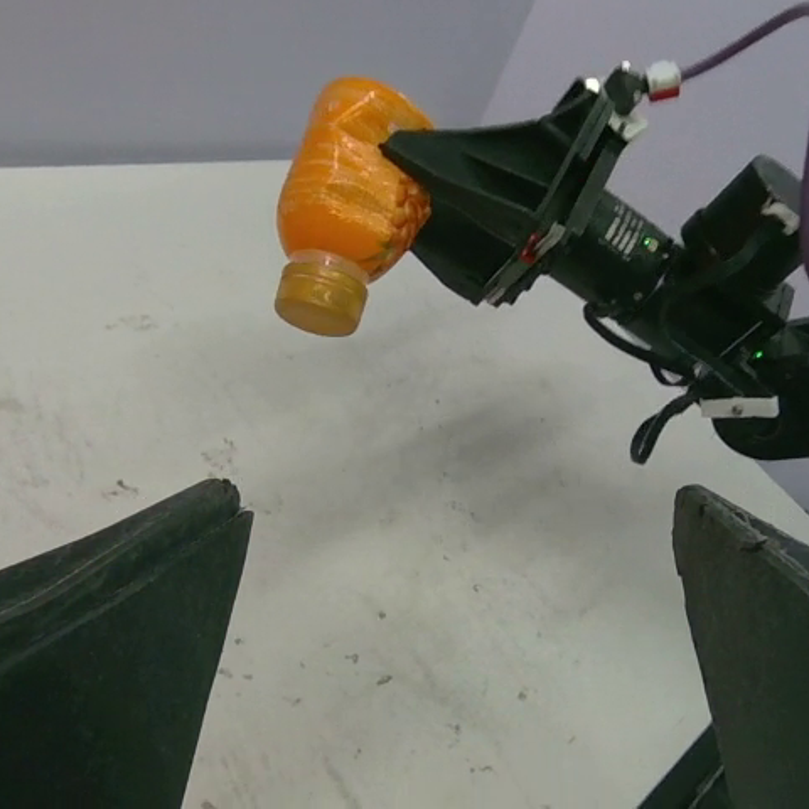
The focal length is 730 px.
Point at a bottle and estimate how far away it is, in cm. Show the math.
Position in the image: (351, 211)
Endpoints: (305, 328), (397, 91)
Size in the image = sqrt((397 - 305)^2 + (328 - 91)^2) = 254 px
Physical size: about 12.2 cm
Depth = focal length * physical size / size in the image = 730 * 12.2 / 254 = 35.1 cm
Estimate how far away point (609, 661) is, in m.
0.537
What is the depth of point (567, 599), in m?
0.558
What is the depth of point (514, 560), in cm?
56.3
